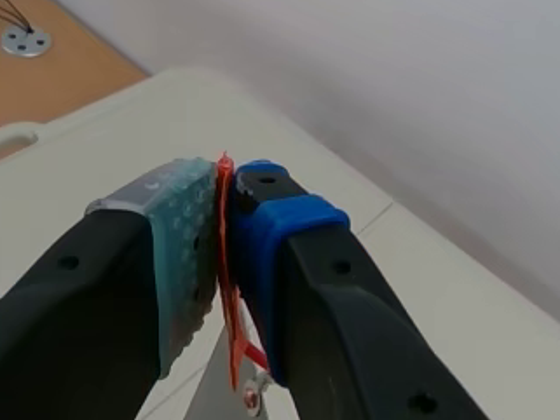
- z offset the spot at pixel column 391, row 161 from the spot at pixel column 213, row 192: 70.3 cm
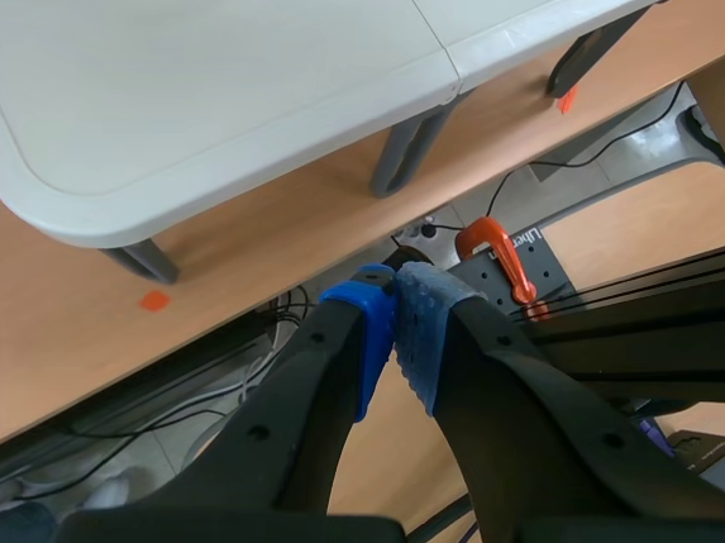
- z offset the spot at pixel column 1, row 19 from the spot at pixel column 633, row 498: 22.0 cm
